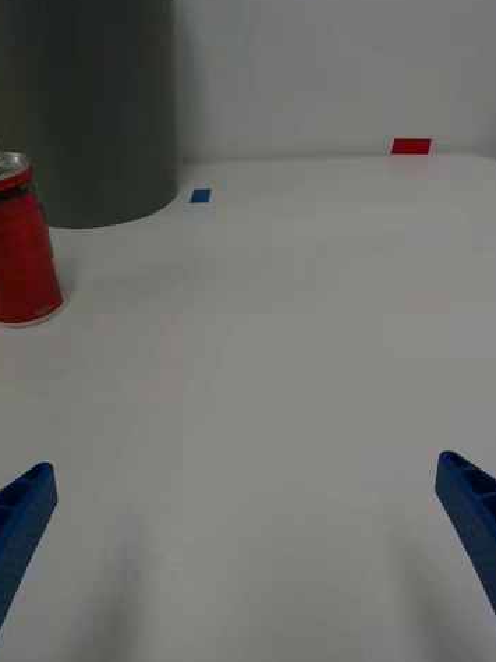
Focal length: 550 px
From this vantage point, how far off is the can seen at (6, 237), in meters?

0.330 meters

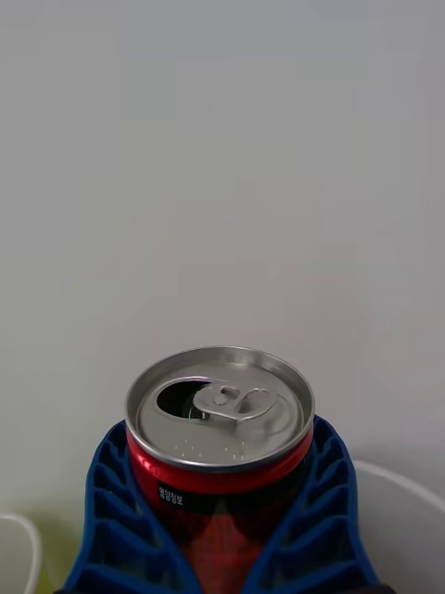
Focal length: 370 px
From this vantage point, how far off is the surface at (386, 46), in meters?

0.178 meters

